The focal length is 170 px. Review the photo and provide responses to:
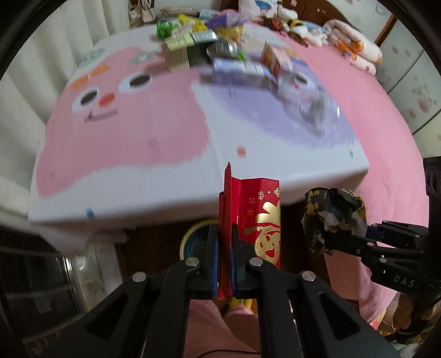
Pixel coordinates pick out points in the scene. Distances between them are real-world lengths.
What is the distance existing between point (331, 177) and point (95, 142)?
0.379 meters

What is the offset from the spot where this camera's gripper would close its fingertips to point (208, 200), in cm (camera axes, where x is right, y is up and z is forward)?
(-1.3, 1.8, 7.0)

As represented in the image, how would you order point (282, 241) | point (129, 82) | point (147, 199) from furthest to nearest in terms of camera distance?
point (282, 241) > point (129, 82) > point (147, 199)

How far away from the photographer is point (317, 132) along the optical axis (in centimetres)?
25.4

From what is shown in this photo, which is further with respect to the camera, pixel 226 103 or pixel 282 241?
pixel 282 241

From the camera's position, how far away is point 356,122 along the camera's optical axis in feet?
1.716

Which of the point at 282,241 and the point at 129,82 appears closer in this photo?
the point at 129,82

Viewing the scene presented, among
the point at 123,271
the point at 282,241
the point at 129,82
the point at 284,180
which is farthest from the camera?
the point at 282,241

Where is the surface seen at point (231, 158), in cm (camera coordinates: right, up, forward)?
(1.5, 3.5, 21.5)

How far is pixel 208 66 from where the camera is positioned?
27.8cm

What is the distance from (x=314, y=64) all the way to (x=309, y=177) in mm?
840

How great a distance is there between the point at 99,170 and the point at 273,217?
219 mm

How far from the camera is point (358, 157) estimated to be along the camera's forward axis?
258 millimetres

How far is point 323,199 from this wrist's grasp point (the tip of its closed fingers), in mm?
101

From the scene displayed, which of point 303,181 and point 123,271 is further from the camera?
point 123,271

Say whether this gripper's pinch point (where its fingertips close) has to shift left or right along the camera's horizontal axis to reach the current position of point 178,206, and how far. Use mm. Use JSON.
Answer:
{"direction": "left", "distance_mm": 48}

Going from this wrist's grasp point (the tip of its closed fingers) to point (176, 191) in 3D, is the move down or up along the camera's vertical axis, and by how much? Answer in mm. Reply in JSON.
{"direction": "up", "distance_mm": 29}

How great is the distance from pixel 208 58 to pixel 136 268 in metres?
0.871

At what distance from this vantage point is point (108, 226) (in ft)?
0.676

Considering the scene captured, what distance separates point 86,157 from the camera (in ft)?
0.621

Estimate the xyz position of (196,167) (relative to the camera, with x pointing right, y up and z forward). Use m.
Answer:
(-0.028, 0.022, 0.205)

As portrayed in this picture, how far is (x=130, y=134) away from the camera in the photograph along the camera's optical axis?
8.19 inches

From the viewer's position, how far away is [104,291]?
1.305 ft

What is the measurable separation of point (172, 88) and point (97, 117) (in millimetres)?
139

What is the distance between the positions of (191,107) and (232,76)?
9.0 centimetres

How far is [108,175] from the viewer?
0.186 metres

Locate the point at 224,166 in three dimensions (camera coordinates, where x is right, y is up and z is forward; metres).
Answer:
(0.006, 0.023, 0.210)
